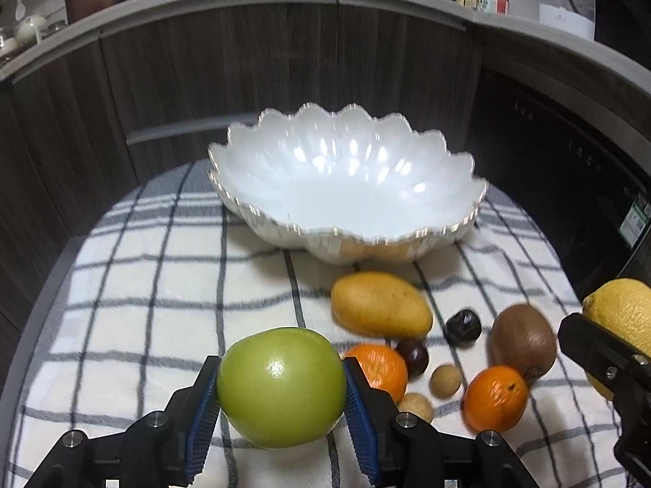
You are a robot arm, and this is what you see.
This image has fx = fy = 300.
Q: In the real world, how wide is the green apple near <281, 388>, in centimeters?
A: I'd estimate 4 centimeters.
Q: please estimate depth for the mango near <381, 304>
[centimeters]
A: About 19 centimeters.
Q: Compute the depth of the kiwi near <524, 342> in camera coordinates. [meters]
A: It's roughly 0.15 meters from the lens.
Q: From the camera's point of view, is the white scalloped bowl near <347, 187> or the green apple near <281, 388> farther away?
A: Farther: the white scalloped bowl
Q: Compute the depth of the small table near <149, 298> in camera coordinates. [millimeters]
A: That's 239 millimeters.
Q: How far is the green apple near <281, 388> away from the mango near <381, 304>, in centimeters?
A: My estimate is 13 centimeters.
